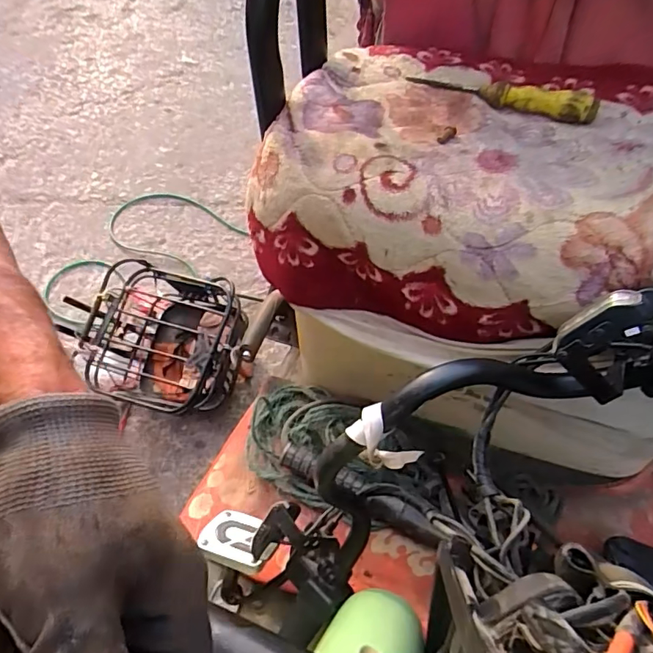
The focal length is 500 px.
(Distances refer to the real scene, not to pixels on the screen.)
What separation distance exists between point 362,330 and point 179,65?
2204 mm

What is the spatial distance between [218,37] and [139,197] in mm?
1336

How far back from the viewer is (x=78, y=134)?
1.971 meters

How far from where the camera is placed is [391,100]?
1.875 ft

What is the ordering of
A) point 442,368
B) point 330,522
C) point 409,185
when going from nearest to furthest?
1. point 442,368
2. point 409,185
3. point 330,522

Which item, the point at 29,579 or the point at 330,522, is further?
the point at 330,522

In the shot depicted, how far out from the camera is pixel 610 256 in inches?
16.52

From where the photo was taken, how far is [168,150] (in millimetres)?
1876

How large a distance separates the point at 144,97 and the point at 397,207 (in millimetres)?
2095

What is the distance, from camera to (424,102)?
22.47 inches

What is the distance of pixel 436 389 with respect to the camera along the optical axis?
1.293 feet

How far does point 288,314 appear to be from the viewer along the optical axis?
90.4cm

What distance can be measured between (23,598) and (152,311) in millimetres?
1121

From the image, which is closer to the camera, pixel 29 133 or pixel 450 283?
pixel 450 283

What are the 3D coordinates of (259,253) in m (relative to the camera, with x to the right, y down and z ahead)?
(-0.079, -0.086, 0.588)

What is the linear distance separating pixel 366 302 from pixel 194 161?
145.4 centimetres

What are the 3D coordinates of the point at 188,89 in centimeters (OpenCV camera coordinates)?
(-61.0, -105.0, 222.6)

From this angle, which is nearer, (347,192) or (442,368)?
(442,368)

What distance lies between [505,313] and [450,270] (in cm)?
6.6

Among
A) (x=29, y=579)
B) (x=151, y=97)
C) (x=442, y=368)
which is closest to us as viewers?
(x=29, y=579)

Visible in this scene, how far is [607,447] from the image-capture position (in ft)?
2.000

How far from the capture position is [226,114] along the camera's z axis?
6.665ft

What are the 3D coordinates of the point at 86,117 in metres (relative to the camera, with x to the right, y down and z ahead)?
(-1.012, -0.885, 2.120)
